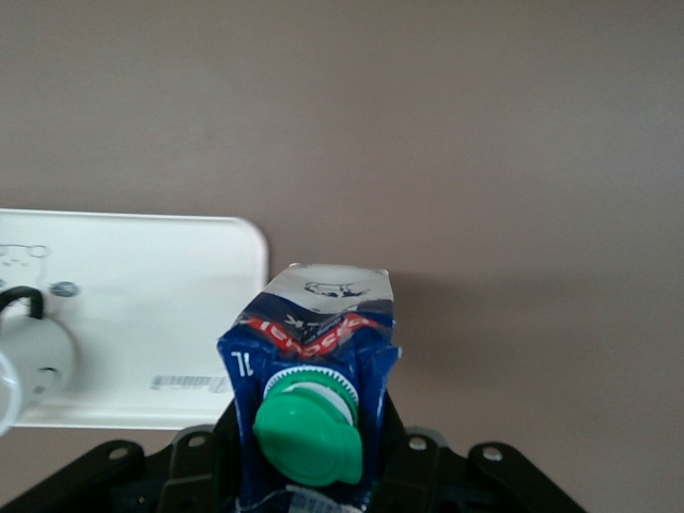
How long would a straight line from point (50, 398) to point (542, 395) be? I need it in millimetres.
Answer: approx. 516 millimetres
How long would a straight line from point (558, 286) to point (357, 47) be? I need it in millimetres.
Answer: approx. 314 millimetres
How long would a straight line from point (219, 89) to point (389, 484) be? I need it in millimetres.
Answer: approx. 391 millimetres
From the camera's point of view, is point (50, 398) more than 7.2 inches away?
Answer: yes
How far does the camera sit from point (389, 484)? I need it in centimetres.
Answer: approx. 9.2 centimetres
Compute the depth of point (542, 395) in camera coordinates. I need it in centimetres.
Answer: approx. 44.1 centimetres
